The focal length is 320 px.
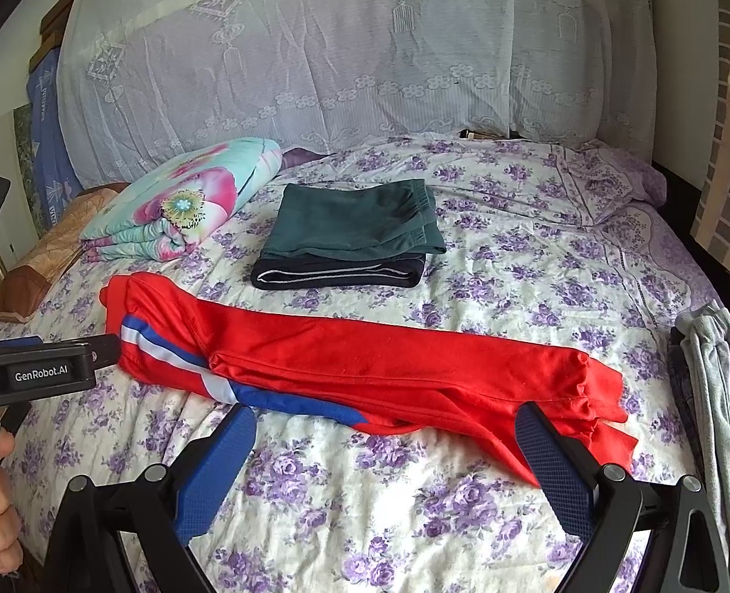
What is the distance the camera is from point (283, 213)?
0.52m

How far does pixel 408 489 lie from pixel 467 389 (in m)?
0.10

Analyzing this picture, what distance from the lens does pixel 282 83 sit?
26.64 inches

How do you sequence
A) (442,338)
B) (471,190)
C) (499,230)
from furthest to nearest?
(471,190)
(499,230)
(442,338)

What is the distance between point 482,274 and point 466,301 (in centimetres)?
6.9

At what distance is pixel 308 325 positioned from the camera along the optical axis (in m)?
0.35

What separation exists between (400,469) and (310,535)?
0.09m

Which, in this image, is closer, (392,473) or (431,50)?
(392,473)

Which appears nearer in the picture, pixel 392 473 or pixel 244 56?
pixel 392 473

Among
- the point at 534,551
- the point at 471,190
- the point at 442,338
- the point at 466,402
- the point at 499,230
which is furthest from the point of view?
the point at 471,190

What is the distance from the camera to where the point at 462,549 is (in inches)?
7.01

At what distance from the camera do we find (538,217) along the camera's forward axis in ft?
1.84

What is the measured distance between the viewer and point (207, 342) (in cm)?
34.2

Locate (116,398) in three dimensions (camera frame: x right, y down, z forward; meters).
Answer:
(-0.314, 0.120, 0.298)

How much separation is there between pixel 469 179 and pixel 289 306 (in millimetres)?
455

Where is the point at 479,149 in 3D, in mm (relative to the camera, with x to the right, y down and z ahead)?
(249, -332, 635)

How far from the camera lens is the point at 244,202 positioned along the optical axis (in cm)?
68.5

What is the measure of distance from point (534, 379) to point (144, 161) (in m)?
1.20

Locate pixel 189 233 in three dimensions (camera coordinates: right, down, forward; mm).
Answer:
(-317, -117, 512)

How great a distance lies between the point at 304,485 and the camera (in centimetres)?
23.2

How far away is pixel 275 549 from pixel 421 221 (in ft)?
1.32

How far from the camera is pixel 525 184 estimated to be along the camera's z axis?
0.60 m

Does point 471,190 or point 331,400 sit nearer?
point 331,400
